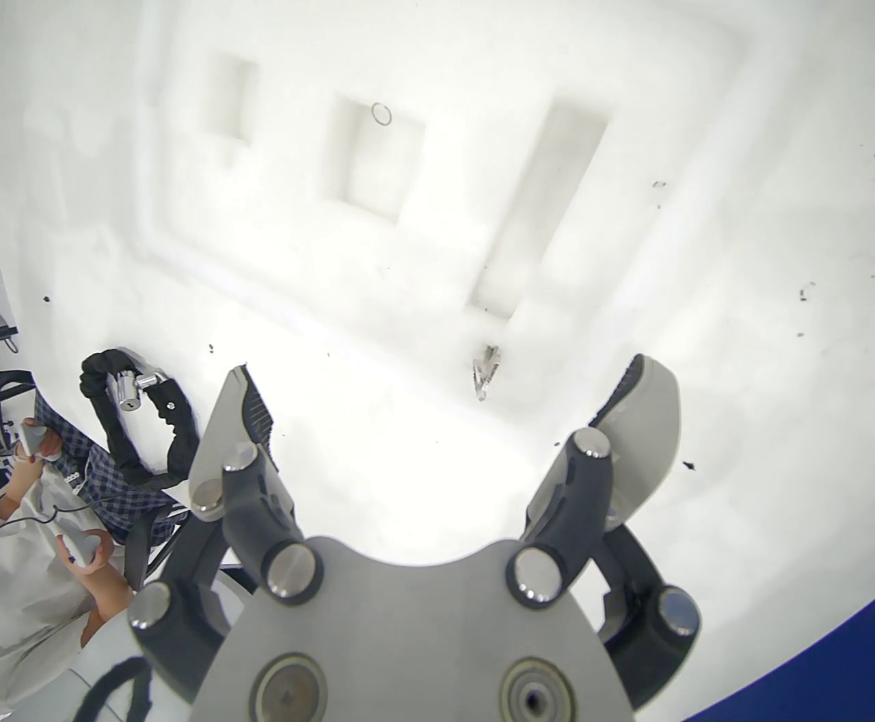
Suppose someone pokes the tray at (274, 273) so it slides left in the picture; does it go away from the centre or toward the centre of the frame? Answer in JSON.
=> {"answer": "away from the centre"}
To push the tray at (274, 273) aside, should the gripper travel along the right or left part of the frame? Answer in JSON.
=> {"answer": "left"}
